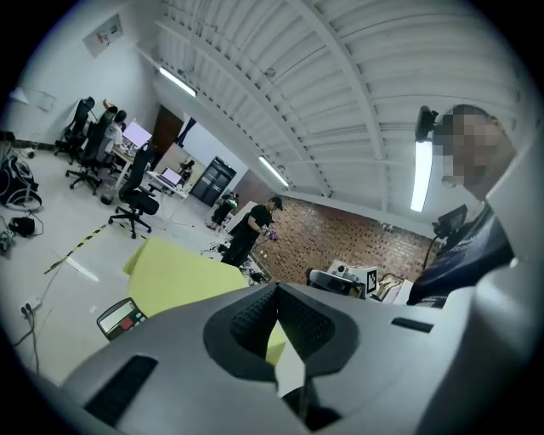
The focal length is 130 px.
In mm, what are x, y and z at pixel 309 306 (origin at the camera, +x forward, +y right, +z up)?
(91, 29, -72)

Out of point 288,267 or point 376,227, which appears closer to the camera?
point 376,227

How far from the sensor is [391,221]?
6.419ft

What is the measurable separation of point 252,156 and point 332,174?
8.243 ft

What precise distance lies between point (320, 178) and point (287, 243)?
185.3cm

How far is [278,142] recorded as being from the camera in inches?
108.97

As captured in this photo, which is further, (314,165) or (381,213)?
(314,165)

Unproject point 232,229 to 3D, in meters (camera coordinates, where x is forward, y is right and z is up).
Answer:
(4.832, -1.608, -0.435)

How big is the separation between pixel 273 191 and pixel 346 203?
3.03m

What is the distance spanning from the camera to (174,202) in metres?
3.60

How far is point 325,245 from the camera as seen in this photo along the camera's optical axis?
2.67 meters

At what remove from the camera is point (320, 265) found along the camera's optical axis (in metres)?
2.54

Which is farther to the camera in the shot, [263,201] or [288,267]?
[263,201]

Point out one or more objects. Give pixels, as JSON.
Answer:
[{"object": "calculator", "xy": [122, 317]}]

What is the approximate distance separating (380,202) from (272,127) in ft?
9.09

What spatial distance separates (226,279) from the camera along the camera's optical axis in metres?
0.68

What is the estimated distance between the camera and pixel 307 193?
3859mm

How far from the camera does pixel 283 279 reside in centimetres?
291.2
